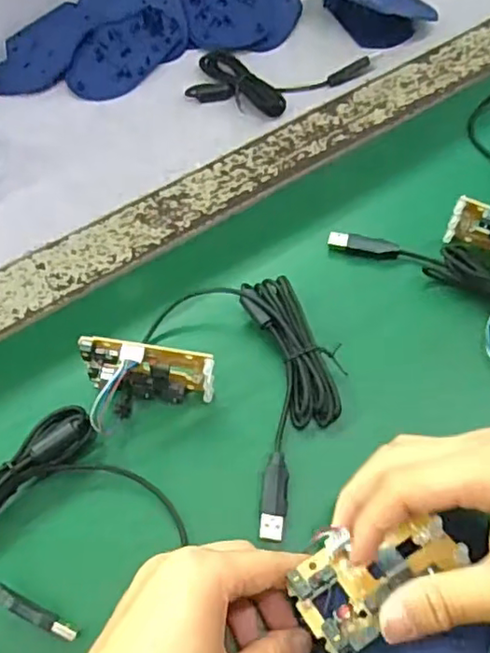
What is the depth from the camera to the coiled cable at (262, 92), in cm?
50.6
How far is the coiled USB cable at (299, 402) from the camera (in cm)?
37.0
